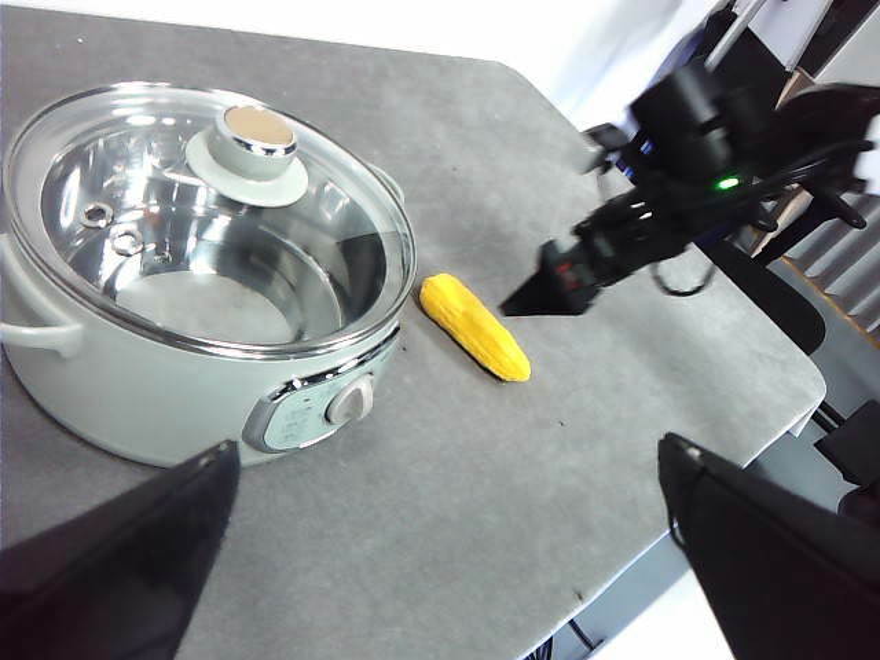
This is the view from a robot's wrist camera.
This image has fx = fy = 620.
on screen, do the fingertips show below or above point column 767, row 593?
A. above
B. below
A.
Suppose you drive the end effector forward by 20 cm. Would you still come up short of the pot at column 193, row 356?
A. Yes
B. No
B.
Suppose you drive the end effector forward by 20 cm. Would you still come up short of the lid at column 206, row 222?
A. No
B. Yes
B.
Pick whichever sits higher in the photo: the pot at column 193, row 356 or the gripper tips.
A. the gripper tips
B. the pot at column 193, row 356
B.
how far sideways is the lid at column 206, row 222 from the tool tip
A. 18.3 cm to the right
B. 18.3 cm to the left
B.
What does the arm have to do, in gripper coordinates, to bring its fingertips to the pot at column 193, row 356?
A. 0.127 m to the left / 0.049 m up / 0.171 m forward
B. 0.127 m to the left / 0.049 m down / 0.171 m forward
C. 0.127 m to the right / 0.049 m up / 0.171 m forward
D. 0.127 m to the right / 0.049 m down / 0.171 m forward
B.
